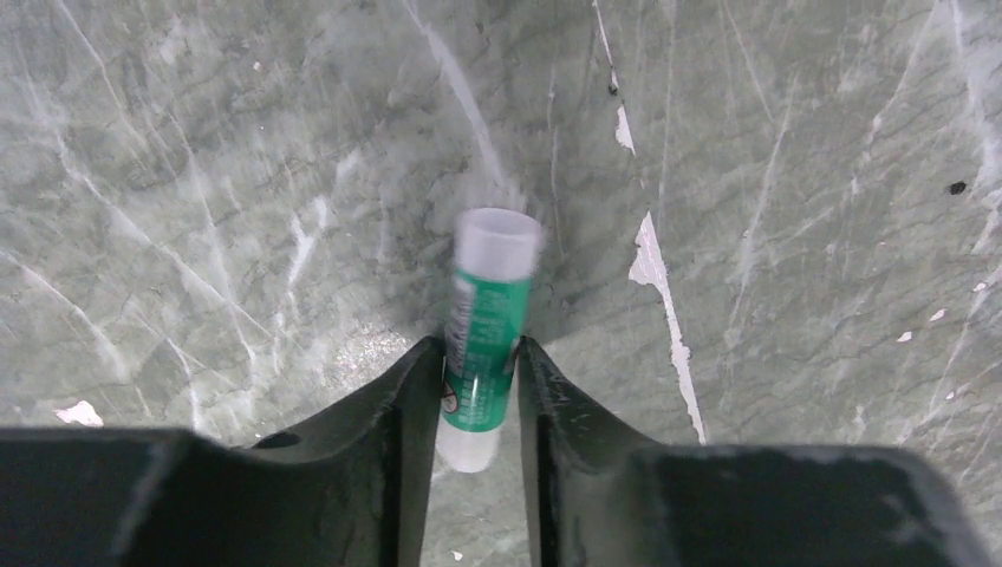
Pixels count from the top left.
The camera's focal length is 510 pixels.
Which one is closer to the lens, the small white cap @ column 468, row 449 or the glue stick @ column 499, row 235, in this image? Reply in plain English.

Between the small white cap @ column 468, row 449 and the glue stick @ column 499, row 235, the one more in the foreground is the glue stick.

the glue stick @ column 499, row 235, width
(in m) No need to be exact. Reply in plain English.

The physical width of the glue stick @ column 499, row 235 comes out to 0.02 m.

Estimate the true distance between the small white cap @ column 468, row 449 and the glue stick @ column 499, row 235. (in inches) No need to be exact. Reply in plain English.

The direct distance between the small white cap @ column 468, row 449 and the glue stick @ column 499, row 235 works out to 3 in.

